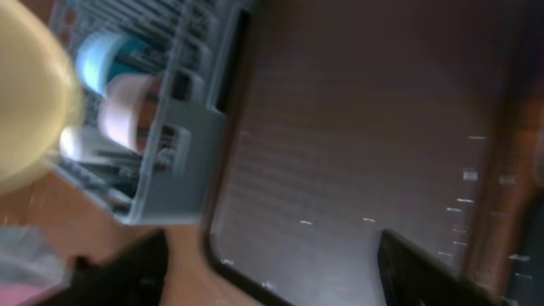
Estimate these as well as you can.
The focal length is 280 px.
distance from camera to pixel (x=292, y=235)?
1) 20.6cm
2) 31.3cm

2

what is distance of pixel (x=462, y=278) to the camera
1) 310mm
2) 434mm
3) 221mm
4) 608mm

3

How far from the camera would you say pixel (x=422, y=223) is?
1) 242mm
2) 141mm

1

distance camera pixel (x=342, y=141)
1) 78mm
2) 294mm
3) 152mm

2

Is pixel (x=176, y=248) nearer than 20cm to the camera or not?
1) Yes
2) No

2

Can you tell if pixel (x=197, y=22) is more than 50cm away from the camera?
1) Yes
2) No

2

